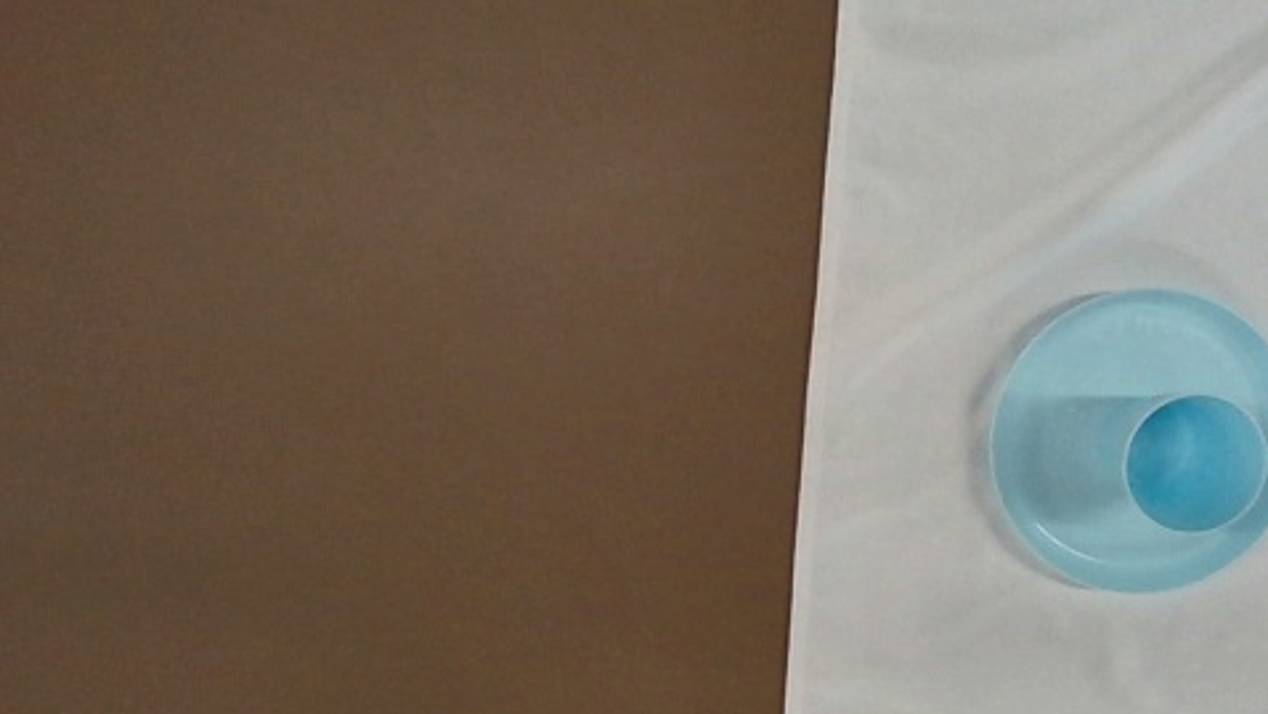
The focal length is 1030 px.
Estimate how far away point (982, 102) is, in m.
0.605
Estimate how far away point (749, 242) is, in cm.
62.2
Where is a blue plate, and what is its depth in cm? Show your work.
Location: (1134, 341)
Edges: (1144, 290), (1144, 590)
Size in the image = 590 - 290 = 300 px
Actual size ≈ 18.5 cm
Depth = focal length * actual size / size in the image = 1030 * 18.5 / 300 = 63.5 cm
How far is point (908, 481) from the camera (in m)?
0.641
